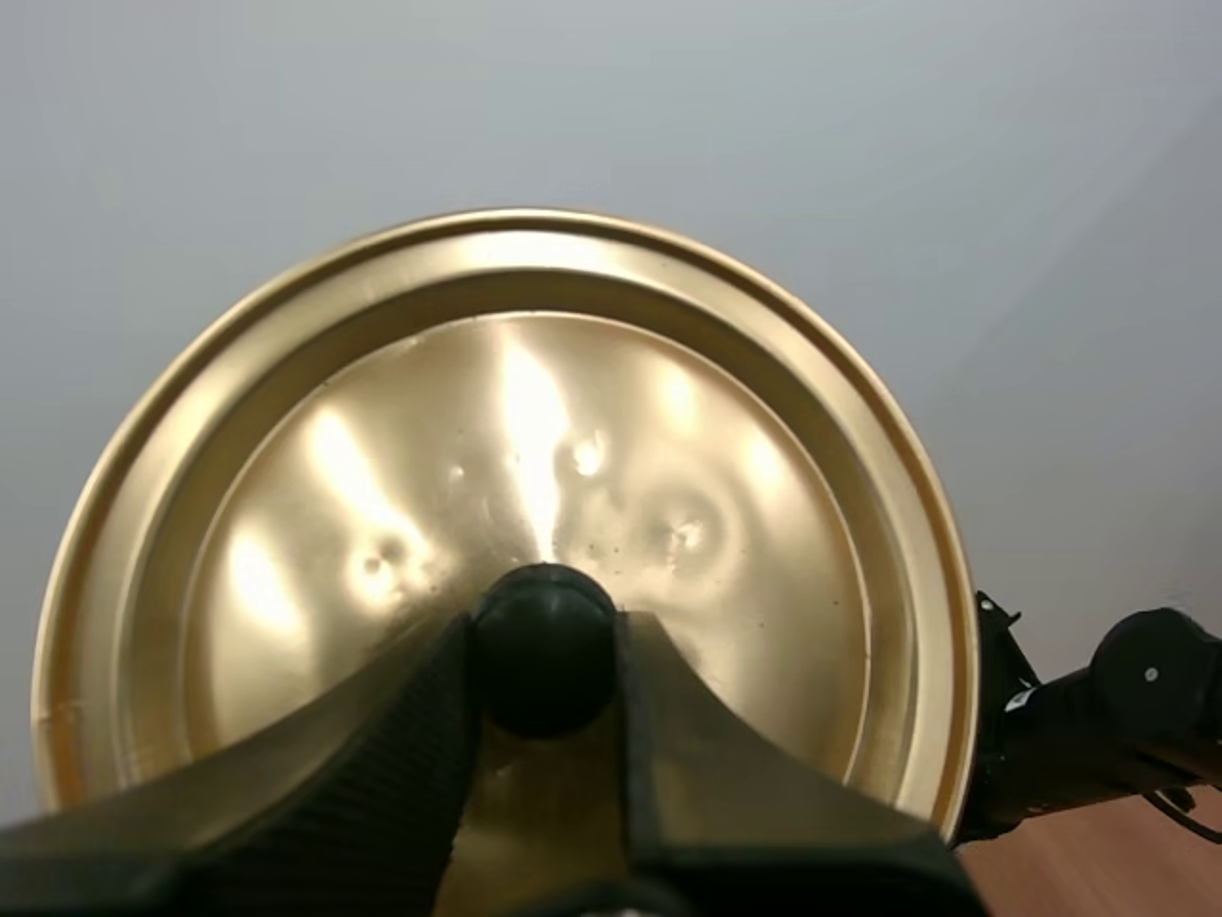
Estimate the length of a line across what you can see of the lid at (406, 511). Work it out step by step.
Actual size: about 16.3 cm
Edge pixels: (82, 501), (954, 529)
Size in pixels = sqrt((954 - 82)^2 + (529 - 501)^2) = 872 px
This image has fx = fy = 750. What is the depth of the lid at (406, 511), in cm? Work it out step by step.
Depth = focal length * actual size / size in pixels = 750 * 16.3 / 872 = 14.0 cm
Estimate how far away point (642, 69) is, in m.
0.40
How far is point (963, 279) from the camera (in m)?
0.49
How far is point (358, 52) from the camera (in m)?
0.36
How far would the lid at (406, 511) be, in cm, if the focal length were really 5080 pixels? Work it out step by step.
Depth = focal length * actual size / size in pixels = 5080 * 16.3 / 872 = 95.0 cm
